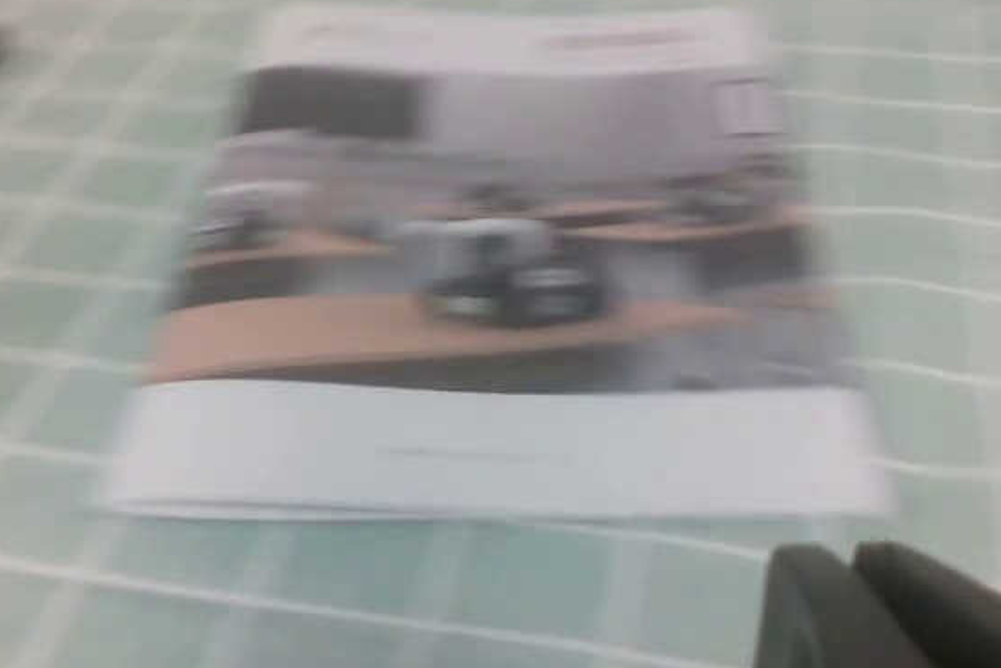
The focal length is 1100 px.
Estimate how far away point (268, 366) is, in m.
0.341
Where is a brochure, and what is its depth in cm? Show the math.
Pixel: (505, 273)
Edge pixels: (186, 263), (823, 263)
Size in the image = 823 − 186 = 637 px
True size ≈ 21.5 cm
Distance from the camera = focal length × true size ÷ size in the image = 1100 × 21.5 ÷ 637 = 37.1 cm
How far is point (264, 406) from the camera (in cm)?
32.9
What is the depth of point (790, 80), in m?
0.453
